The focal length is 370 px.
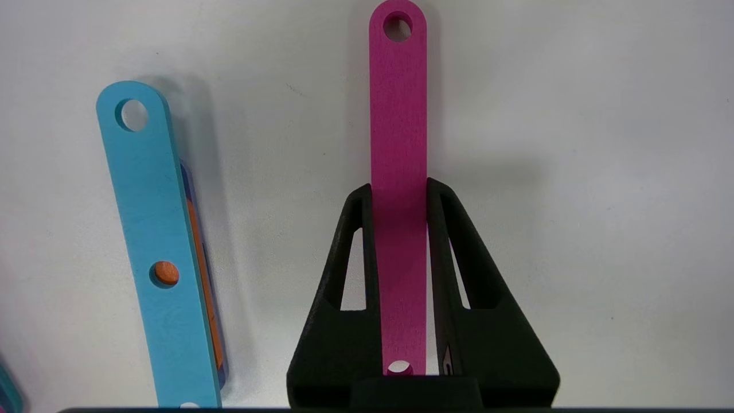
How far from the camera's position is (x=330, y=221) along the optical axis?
0.427 feet

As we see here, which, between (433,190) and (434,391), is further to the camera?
(433,190)

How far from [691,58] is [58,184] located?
0.720 feet

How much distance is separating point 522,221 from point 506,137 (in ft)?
0.099

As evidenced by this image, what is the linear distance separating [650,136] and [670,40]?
1.25 inches

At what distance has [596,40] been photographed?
124 millimetres

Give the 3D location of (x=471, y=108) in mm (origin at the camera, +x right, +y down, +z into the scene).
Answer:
(34, -35, 126)

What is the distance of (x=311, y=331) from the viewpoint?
0.082 meters

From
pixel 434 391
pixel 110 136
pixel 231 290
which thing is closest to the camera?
pixel 434 391

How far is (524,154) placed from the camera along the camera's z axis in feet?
0.423

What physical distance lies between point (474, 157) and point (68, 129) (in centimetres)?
13.6

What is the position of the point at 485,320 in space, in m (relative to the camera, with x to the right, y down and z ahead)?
(0.026, 0.024, 0.082)

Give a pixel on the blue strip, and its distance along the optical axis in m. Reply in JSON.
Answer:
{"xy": [157, 246], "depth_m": 0.120}

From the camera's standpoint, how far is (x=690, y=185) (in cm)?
13.3

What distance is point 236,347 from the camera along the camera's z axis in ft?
0.449

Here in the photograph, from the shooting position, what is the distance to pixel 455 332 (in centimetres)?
8.1

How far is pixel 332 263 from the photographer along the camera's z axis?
101 millimetres

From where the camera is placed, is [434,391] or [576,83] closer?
[434,391]
